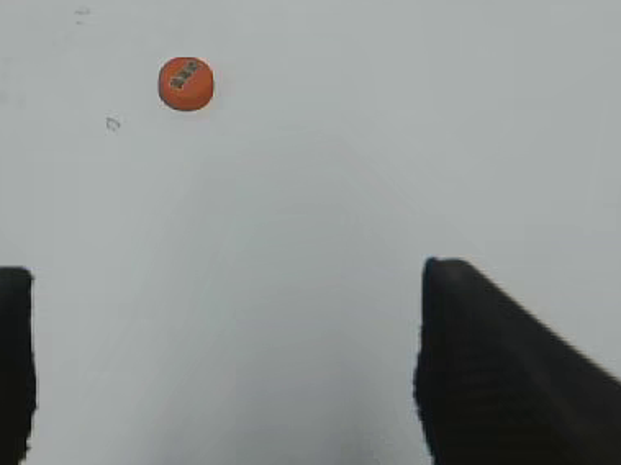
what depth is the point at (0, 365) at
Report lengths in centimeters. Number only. 10.0
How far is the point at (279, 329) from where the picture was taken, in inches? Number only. 14.0
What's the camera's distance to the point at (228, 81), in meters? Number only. 0.424
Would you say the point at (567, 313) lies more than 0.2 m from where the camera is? Yes
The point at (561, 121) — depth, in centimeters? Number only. 44.0
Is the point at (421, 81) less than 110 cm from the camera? Yes
